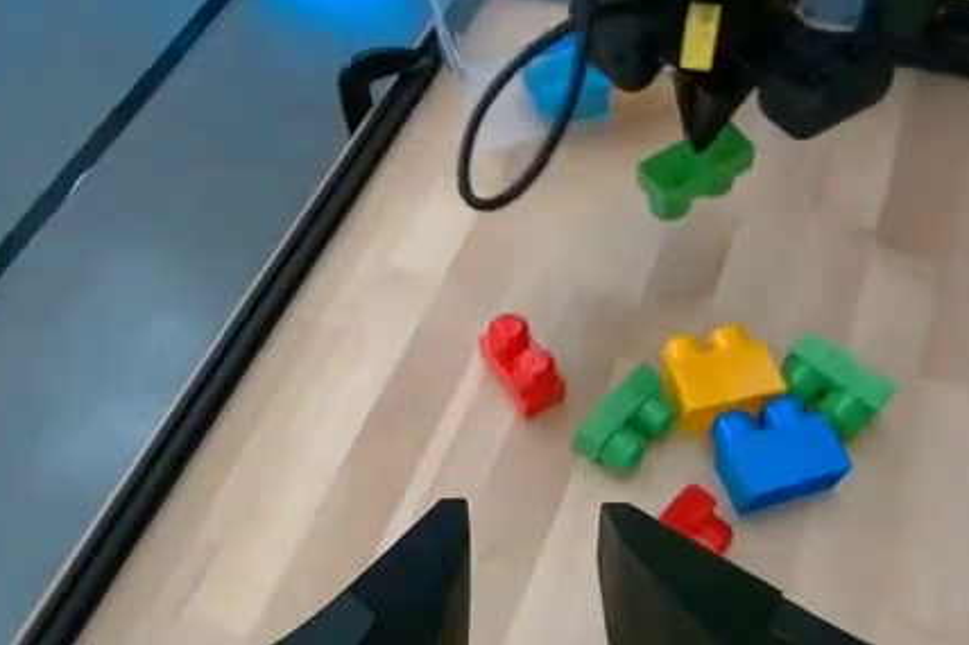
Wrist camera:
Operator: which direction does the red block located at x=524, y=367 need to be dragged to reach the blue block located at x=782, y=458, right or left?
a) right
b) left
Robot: a
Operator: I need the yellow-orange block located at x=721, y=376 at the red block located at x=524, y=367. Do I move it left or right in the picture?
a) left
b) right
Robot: a
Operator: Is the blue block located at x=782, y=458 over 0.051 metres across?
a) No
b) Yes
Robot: b
